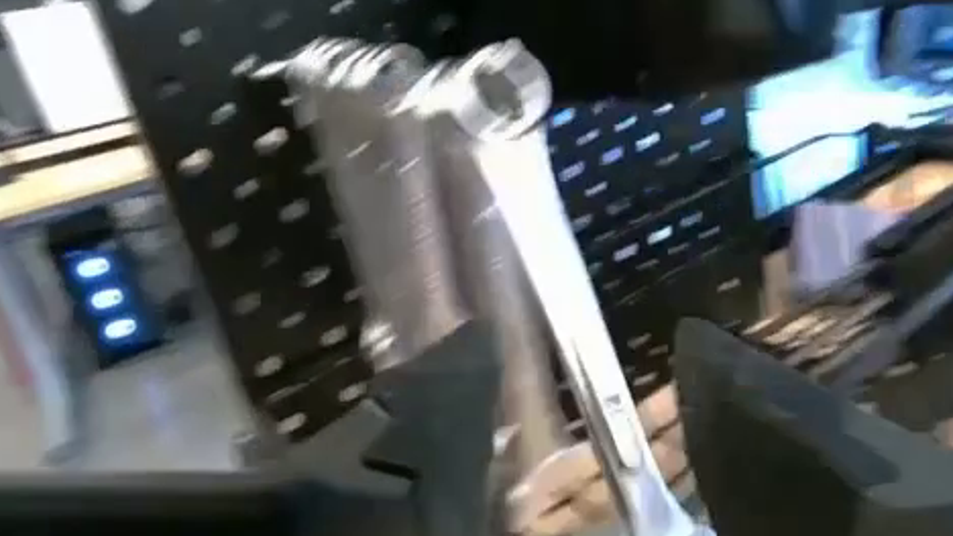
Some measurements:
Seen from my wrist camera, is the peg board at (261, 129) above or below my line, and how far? It's 0.013 m up.
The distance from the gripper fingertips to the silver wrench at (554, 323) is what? The fingertips are 0.045 m from the silver wrench at (554, 323).
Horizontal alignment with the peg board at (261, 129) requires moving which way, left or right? My answer: left.
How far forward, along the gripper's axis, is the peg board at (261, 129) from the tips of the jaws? Approximately 0.128 m.
